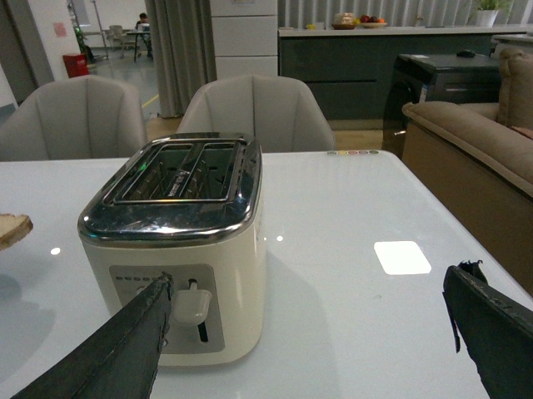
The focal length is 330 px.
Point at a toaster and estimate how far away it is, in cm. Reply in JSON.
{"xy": [178, 212], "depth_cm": 26.8}
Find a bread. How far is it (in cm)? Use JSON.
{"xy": [15, 228], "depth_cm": 40.0}
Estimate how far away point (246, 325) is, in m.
0.325
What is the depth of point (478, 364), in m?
0.086
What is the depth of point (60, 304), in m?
0.439
